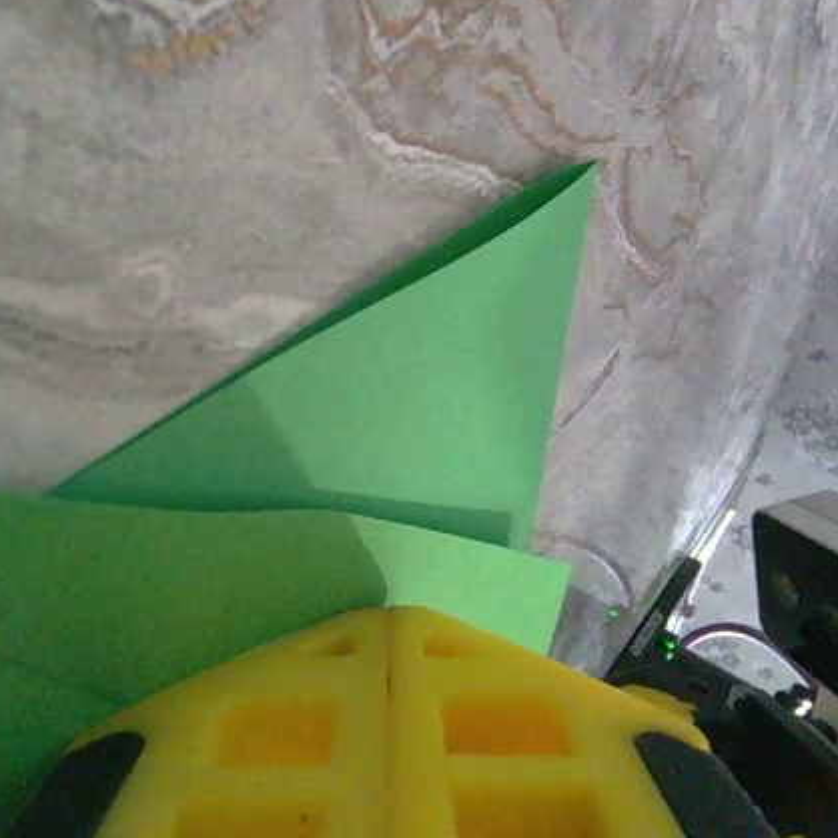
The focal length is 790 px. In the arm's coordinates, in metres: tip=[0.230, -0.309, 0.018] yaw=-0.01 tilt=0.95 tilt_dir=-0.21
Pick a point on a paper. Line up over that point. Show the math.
Paper: pixel (403, 379)
Where the gripper would land: (338, 625)
Gap right in the picture ≈ 0.010 m
Gap up in the picture ≈ 0.032 m
Picture right, in the arm's axes = (cos(yaw), sin(yaw)) = (cos(-0.01), sin(-0.01)) = (1.000, -0.010)
Picture up, in the arm's axes = (-sin(yaw), cos(yaw)) = (0.010, 1.000)
Move = gap right · picture right + gap up · picture up = 0.010 · (1.000, -0.010) + 0.032 · (0.010, 1.000) = (0.010, 0.032) m
New position = tip + move = (0.230, -0.309) + (0.010, 0.032) = (0.240, -0.277) m
Length of the move = √(0.010² + 0.032²) = 0.034 m
Lined up already (within 0.02 m)? 0.034 ≥ 0.02, so no
